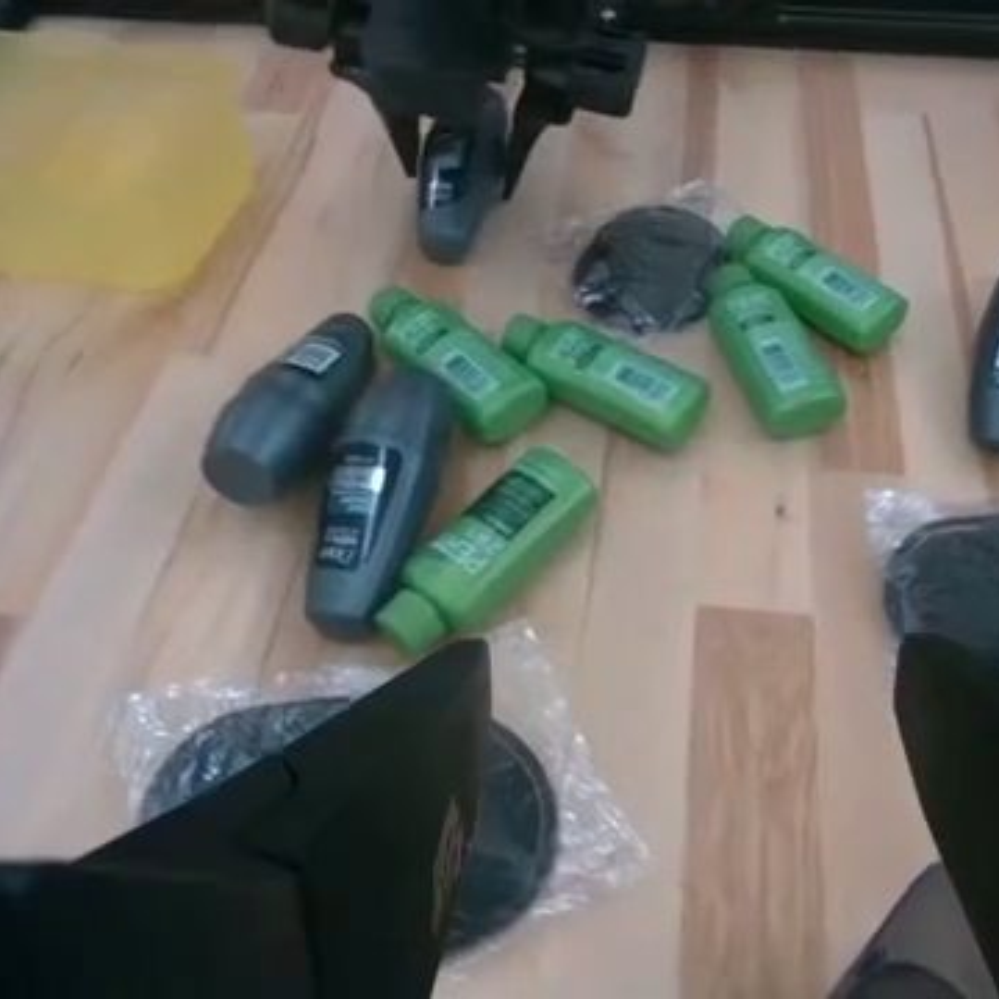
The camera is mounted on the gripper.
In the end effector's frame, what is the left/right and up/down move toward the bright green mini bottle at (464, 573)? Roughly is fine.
left 7cm; down 8cm
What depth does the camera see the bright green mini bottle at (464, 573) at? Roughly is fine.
34cm
